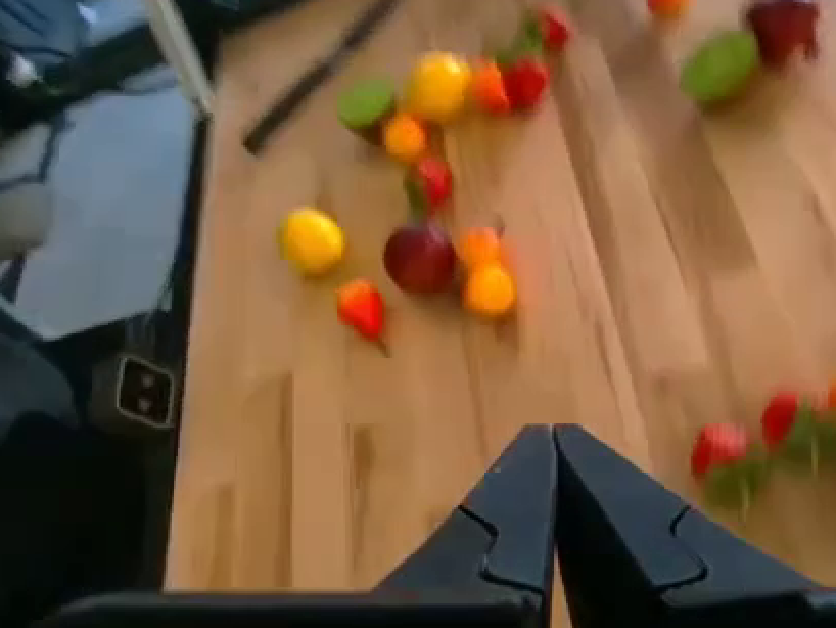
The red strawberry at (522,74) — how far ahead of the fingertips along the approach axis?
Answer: Roughly 40.7cm.
